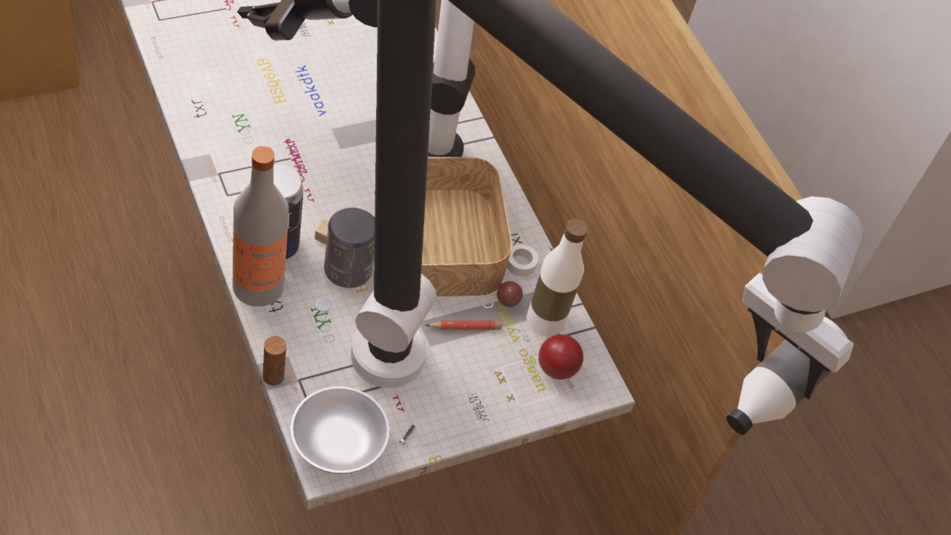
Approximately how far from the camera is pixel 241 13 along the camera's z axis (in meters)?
2.083

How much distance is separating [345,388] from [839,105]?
63.02 inches

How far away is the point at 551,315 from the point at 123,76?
178.1 cm

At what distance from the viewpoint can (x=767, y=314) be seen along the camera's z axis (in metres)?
1.588

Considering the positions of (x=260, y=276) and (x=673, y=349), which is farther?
(x=673, y=349)

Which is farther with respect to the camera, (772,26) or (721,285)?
(772,26)

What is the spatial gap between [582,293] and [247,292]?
883 mm

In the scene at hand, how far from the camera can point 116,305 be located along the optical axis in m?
3.045

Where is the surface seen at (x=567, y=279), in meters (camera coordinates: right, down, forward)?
(0.132, 0.016, 1.986)

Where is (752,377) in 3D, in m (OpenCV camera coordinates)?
(0.332, 0.132, 1.663)

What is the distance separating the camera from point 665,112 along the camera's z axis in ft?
4.651

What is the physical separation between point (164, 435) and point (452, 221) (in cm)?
100.2

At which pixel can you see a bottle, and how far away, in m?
(259, 235), 1.914 m

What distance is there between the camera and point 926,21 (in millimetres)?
2767

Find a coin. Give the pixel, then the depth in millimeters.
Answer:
[322, 304], 2071 millimeters

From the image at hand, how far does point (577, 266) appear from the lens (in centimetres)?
198.1

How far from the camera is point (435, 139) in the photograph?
2.205 metres

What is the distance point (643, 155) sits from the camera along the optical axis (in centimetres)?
144.1

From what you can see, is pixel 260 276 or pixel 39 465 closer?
pixel 260 276
